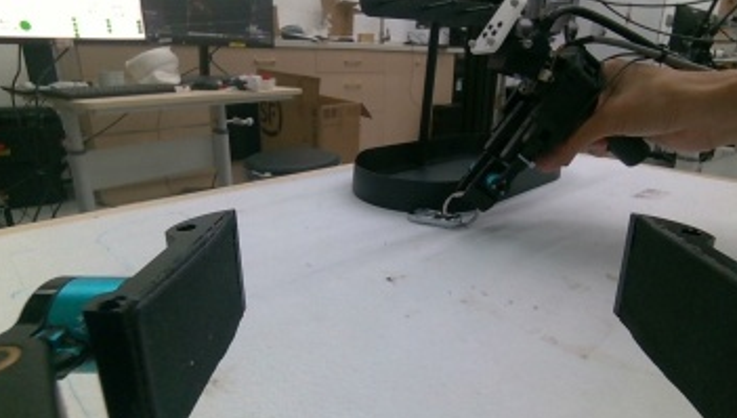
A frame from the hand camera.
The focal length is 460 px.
1. Compute the depth of the carabiner seen at [441, 215] in camera coordinates. Give it in inches. Just the number.
16.1
2. Measured from the camera, is the spot at [542, 38] farther than the spot at [651, 209]?
Nope.
3. Estimate the distance from the camera to the spot at [528, 265]. Give it in inches. Just the number.
13.7
4. Which would the camera see as farther away: the spot at [509, 196] or the spot at [318, 137]?
spot at [318, 137]
5. Given the spot at [118, 255] and the spot at [586, 366], return the one closer to the camera.
spot at [586, 366]
